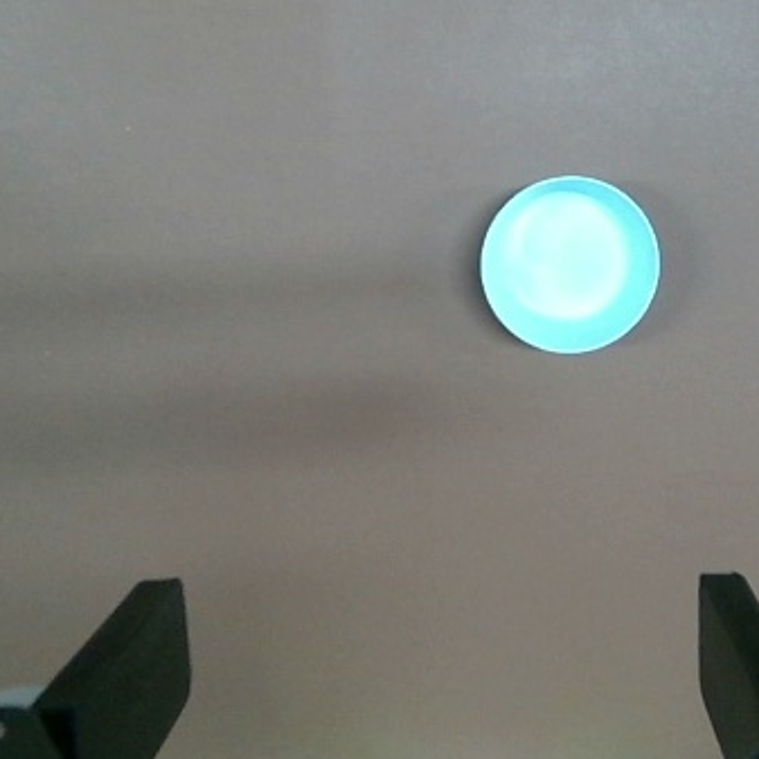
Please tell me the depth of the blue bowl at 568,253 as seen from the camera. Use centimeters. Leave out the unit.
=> 61.6
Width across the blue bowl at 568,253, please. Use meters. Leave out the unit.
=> 0.123
